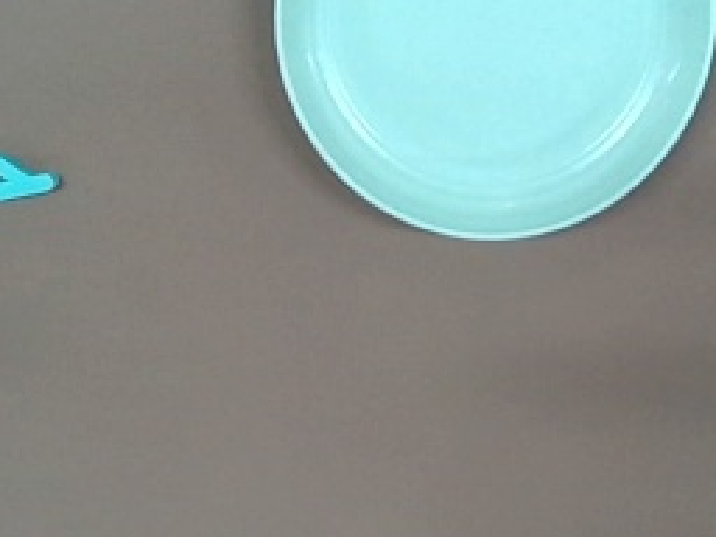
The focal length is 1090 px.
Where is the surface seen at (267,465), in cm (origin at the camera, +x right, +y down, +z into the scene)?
(-4.8, 10.7, 58.8)

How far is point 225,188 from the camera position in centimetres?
54.0

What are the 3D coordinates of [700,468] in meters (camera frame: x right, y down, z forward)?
(0.186, 0.109, 0.574)

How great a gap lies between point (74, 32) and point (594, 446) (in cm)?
33.6

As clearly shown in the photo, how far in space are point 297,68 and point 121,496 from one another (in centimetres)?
25.8

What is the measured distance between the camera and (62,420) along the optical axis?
585 mm

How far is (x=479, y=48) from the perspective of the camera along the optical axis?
0.508 metres

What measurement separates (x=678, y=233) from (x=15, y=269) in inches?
13.17

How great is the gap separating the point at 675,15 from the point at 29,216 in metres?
0.327

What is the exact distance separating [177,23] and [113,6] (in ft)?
0.100

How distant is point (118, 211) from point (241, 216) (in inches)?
2.40

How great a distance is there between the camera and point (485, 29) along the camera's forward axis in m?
0.505

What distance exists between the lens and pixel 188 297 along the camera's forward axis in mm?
559

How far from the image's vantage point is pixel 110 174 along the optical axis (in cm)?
54.1

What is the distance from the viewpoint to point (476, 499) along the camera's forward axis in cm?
58.7

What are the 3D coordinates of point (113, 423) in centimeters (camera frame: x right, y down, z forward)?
(-12.9, 8.3, 58.4)

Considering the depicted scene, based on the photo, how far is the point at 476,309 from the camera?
552mm

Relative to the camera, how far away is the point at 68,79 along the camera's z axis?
0.527m
